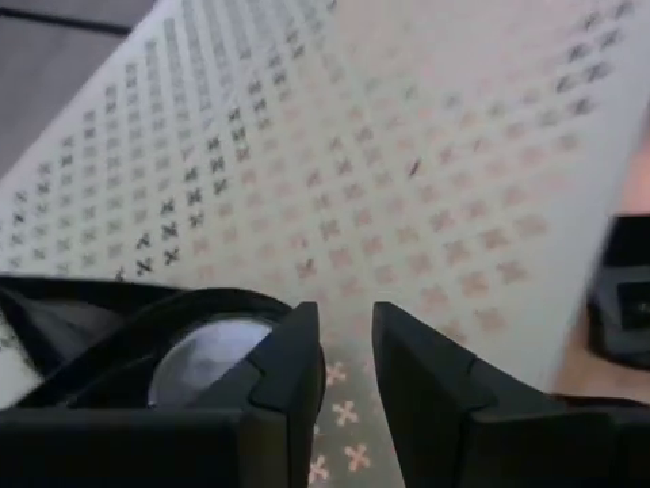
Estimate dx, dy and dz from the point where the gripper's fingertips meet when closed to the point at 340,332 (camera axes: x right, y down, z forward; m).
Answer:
(-0.001, 0.006, 0.018)

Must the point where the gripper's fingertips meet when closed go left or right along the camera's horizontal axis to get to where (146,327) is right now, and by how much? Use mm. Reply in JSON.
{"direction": "left", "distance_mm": 61}

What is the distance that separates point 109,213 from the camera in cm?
17.1

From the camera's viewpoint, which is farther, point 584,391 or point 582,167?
point 584,391

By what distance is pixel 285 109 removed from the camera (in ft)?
0.575

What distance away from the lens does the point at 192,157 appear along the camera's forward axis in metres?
0.174

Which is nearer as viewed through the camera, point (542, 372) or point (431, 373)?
point (431, 373)

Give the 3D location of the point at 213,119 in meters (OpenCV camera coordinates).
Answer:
(-0.047, -0.052, 0.182)

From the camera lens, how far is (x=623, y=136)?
0.135 m

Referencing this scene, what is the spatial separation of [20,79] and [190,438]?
2.754 meters

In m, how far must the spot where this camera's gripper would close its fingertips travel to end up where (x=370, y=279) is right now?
0.027

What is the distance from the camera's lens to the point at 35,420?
3.4 centimetres

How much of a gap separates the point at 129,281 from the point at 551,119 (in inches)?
6.03

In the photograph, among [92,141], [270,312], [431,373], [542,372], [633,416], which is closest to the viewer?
[633,416]

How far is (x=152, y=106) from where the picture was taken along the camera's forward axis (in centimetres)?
19.5

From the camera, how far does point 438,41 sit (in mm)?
173

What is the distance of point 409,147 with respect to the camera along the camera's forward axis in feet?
0.501

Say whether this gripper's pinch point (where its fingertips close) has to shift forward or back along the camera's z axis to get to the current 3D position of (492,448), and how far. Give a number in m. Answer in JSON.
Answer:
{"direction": "back", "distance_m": 0.057}

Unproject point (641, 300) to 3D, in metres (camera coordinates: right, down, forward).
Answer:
(0.165, 0.029, 0.234)

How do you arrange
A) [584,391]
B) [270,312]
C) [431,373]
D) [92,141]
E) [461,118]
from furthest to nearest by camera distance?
[584,391], [92,141], [461,118], [270,312], [431,373]

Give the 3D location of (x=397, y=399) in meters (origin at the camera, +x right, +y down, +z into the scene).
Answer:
(0.014, 0.030, 0.086)

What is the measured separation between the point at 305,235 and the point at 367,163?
1.33 inches

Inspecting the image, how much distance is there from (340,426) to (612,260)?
8.13 inches

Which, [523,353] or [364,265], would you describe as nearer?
[523,353]

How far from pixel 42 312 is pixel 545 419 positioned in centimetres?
16.5

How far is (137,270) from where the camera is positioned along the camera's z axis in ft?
0.510

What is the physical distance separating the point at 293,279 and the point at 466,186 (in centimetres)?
6.2
